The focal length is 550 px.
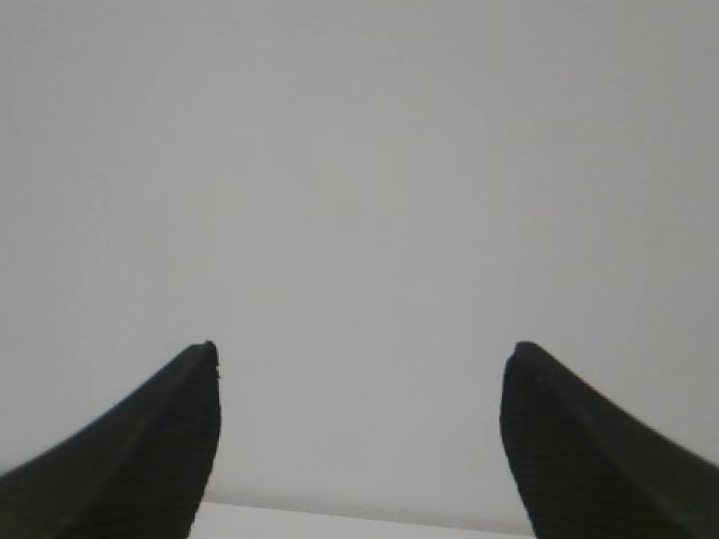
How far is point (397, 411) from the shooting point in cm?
56.6

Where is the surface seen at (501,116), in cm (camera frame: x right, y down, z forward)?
(11.6, -11.1, 46.1)

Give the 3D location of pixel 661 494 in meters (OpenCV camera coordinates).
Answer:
(0.036, 0.029, 0.066)

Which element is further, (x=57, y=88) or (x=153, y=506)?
(x=57, y=88)

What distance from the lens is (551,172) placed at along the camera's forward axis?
18.44 inches

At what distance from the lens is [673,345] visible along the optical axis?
495 millimetres

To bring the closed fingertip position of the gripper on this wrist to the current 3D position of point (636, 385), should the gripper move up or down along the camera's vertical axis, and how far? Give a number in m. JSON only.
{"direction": "down", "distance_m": 0.100}

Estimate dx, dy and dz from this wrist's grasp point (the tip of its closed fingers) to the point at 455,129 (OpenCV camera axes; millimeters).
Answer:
(80, -127, 345)

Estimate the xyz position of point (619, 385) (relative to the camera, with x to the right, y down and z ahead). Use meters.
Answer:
(0.239, 0.126, 0.516)

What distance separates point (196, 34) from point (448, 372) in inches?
15.27

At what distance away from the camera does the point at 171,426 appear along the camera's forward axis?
0.306 ft

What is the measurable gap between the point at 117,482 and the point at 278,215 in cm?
44.8

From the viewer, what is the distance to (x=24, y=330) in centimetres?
60.1

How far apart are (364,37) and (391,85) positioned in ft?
0.147

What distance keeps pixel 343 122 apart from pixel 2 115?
1.085ft

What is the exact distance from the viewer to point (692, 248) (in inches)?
18.45

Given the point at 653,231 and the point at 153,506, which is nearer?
the point at 153,506

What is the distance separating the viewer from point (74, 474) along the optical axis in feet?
0.235

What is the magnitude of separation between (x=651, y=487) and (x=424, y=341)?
473mm

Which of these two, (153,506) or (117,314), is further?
(117,314)

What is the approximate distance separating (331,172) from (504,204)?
0.508 feet

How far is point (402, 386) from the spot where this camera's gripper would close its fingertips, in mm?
451

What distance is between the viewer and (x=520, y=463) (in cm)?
10.8

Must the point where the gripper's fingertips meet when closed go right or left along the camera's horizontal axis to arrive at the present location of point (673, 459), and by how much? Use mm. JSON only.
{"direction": "right", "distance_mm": 43}

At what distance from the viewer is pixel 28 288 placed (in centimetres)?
58.3
